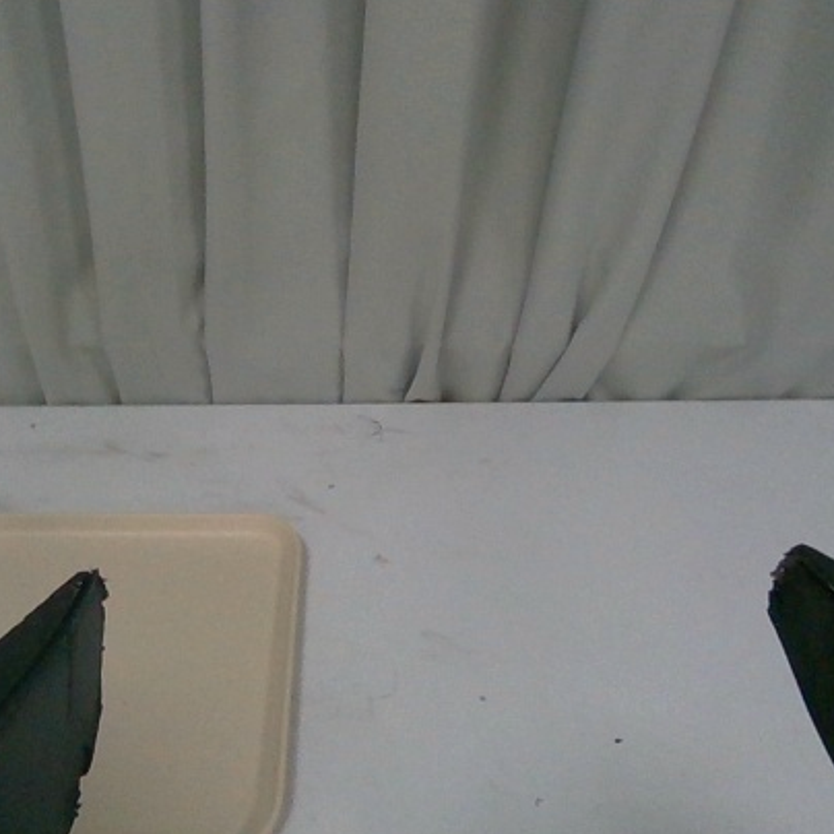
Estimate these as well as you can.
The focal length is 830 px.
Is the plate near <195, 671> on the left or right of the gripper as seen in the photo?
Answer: Left
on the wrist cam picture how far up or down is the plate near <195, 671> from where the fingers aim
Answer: Down 260 mm
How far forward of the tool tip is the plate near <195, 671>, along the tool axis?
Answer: 211 mm
